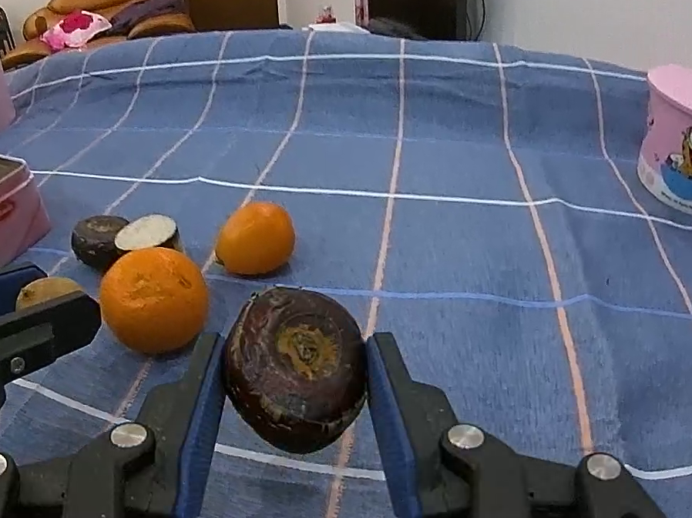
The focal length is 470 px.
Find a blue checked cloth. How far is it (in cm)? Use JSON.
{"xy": [464, 198], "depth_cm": 28.1}
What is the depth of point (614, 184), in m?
0.286
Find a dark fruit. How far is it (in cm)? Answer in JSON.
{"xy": [293, 354], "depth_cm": 10.7}
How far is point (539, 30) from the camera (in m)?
1.230
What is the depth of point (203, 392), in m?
0.093
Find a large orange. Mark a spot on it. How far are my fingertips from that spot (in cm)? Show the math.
Where the fingertips would meet: pixel (296, 352), depth ≈ 12.9 cm
Large orange: pixel (156, 295), depth ≈ 18.0 cm
Ahead = object depth - fingertip depth = 18.0 - 12.9 = 5.1 cm
Right of the fingertips ≈ -5.5 cm
Down from the fingertips ≈ -0.7 cm
Total distance = √(ahead² + right² + down²) = √(5.1² + (-5.5)² + (-0.7)²) = 7.5 cm
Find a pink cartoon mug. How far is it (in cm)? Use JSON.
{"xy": [686, 139], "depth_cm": 23.1}
